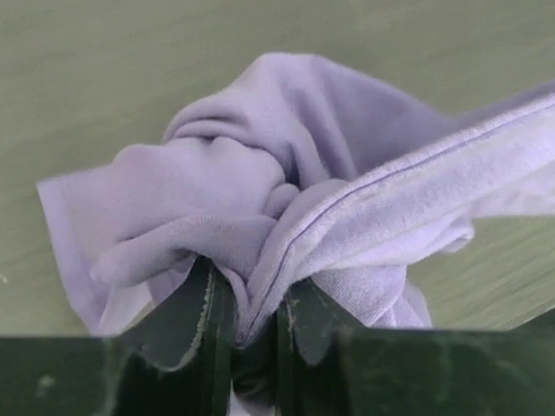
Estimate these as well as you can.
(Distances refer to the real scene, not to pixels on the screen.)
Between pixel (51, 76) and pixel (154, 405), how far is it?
42.8 cm
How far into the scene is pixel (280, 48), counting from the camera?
46.3 cm
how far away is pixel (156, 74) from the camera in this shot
43.4 cm
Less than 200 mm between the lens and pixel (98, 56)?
nope
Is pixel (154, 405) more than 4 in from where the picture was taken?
nope
